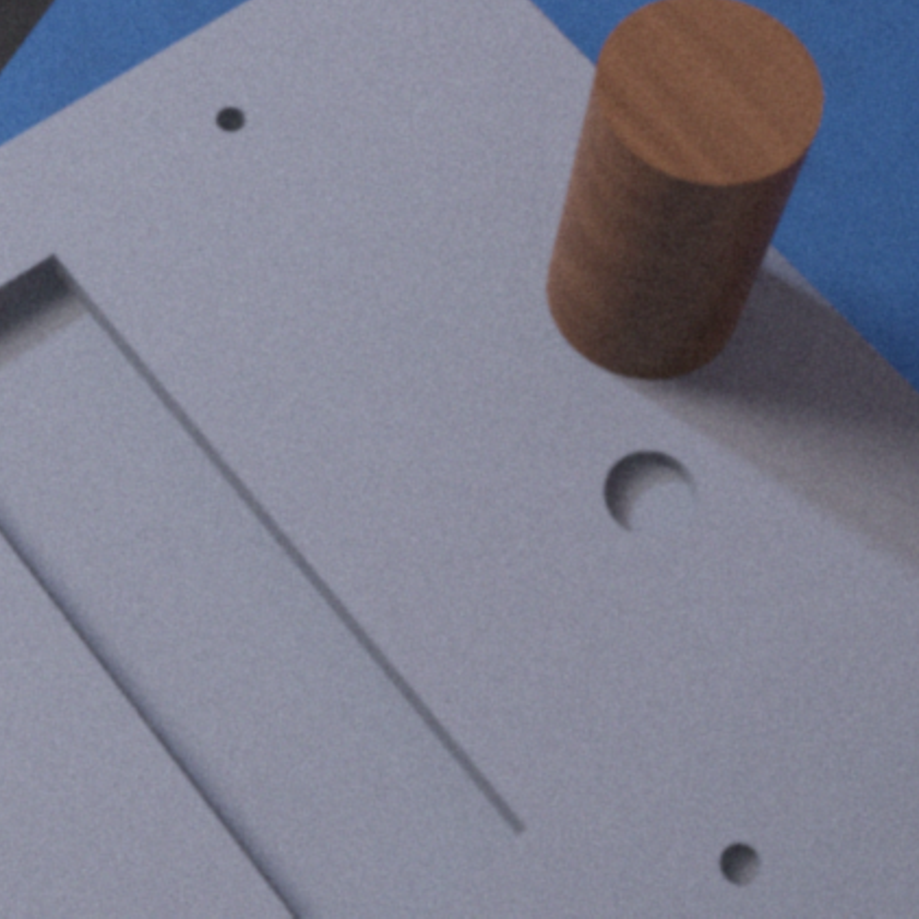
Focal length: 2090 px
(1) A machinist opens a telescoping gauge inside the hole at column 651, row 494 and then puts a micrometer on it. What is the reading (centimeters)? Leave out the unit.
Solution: 1.5
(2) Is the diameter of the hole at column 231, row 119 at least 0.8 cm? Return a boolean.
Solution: false
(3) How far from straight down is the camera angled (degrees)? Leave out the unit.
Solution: 25
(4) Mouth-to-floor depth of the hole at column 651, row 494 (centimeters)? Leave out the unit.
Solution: 0.4
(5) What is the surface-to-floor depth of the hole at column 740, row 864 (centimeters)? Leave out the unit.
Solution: 0.4
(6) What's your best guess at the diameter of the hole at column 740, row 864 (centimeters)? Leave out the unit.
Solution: 0.6
